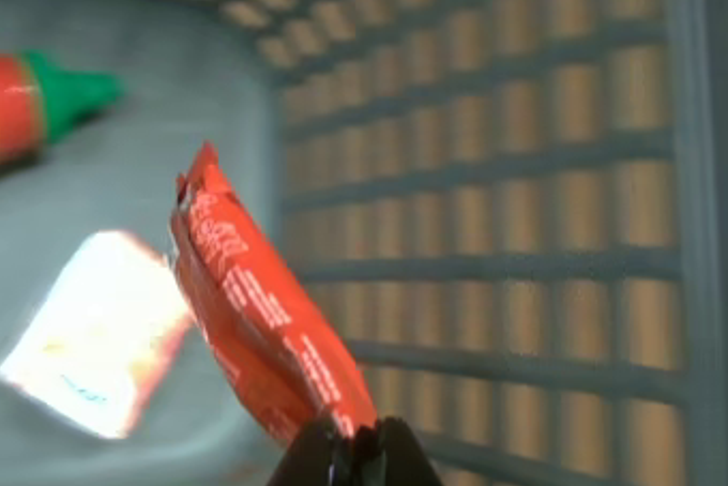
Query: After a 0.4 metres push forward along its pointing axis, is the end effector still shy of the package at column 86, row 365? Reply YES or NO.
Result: NO
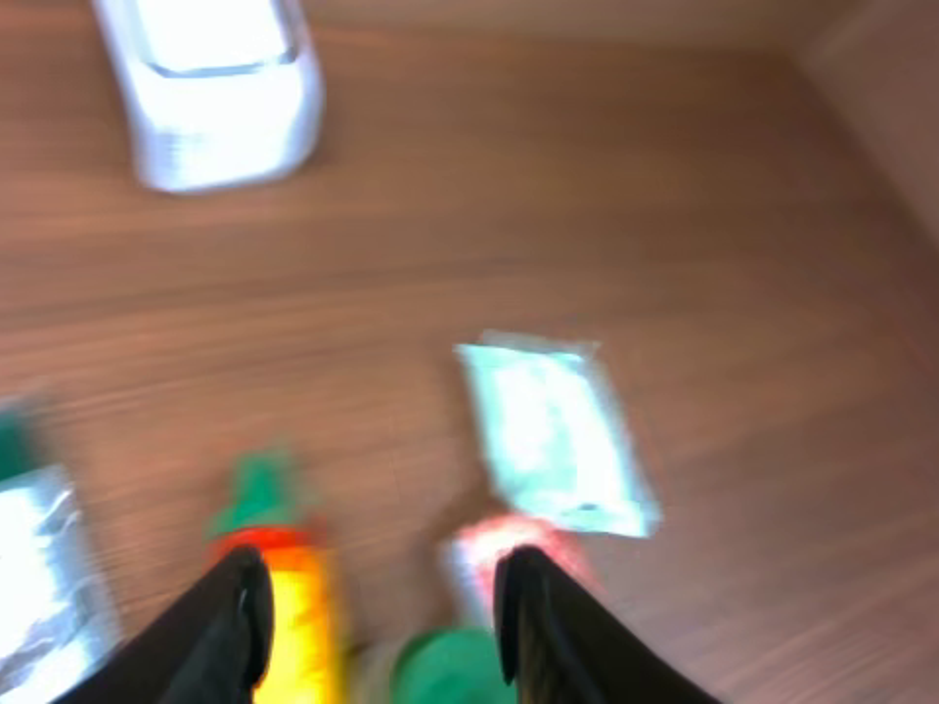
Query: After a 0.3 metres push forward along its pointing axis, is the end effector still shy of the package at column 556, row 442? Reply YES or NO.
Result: NO
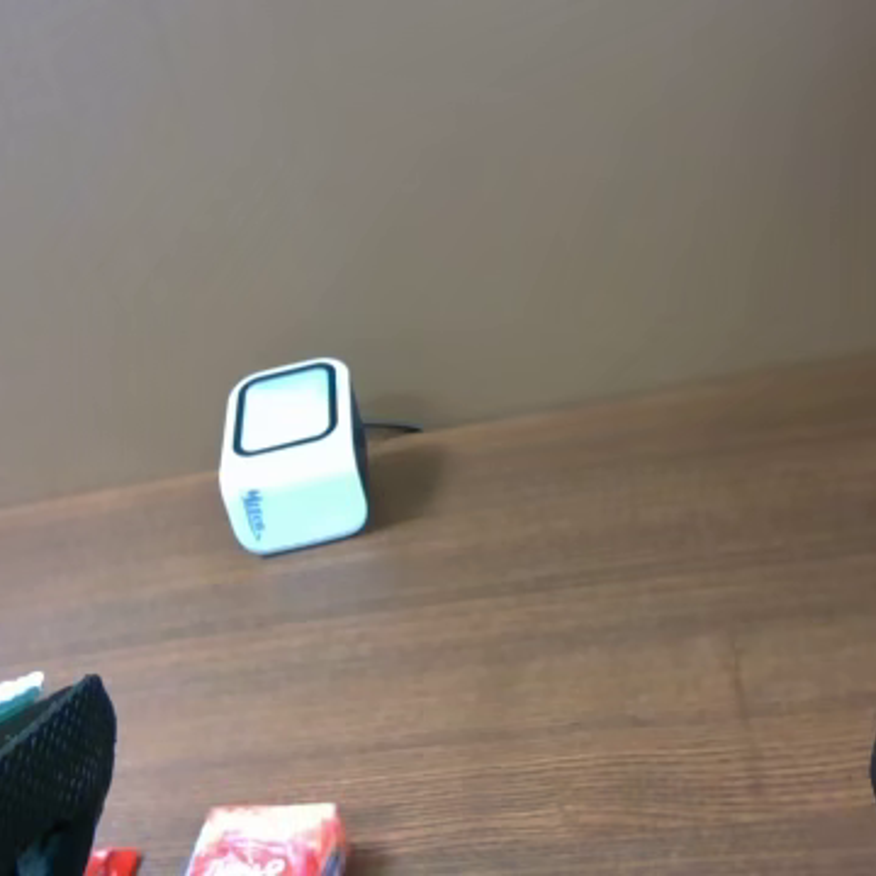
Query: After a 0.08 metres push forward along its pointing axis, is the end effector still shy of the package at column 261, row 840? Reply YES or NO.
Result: YES
